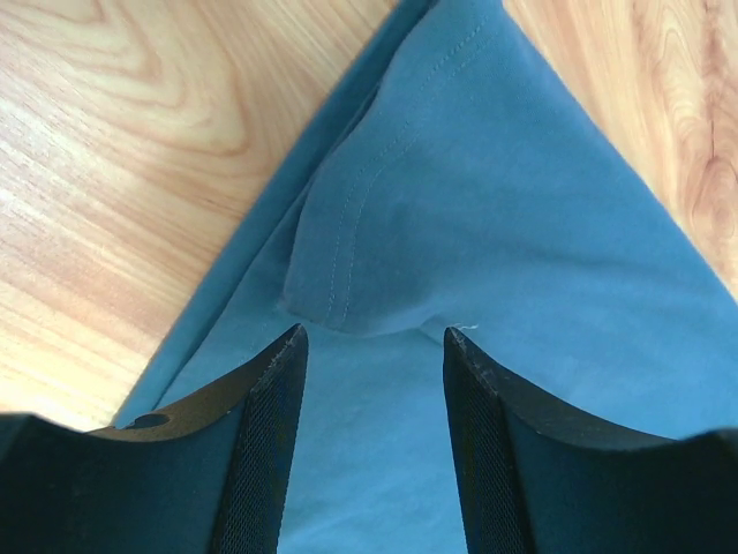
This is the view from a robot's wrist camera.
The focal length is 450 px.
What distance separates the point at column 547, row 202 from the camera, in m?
0.203
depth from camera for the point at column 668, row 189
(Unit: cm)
23.8
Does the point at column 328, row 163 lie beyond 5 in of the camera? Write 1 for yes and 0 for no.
1
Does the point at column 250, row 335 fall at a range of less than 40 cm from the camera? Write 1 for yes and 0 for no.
1
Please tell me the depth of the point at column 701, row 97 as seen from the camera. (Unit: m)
0.224
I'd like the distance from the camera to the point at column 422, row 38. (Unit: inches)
5.6
